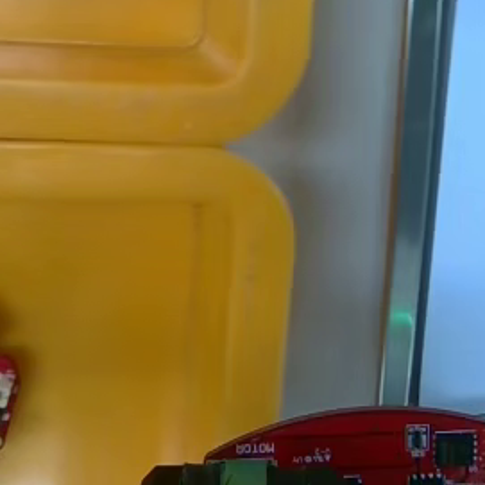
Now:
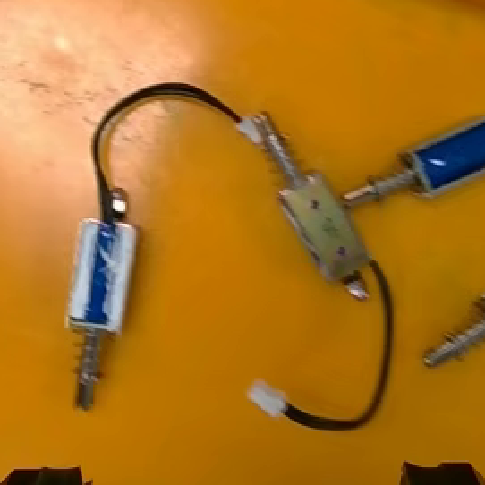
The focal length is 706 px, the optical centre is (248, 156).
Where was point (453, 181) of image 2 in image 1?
out of view
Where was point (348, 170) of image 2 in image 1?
out of view
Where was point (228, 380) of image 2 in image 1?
out of view
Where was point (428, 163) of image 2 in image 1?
out of view
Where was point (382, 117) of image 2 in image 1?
out of view
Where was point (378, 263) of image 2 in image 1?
out of view
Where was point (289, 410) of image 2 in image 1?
out of view
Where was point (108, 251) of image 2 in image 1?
out of view
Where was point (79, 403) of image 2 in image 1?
out of view
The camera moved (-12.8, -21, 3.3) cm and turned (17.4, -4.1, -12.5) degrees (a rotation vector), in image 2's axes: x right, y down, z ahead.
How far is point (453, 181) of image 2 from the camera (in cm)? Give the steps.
In image 1: out of view, so can't triangulate
Estimated depth ≈ 20.4 cm
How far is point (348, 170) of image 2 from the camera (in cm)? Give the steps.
In image 1: out of view, so can't triangulate
Estimated depth ≈ 21.4 cm
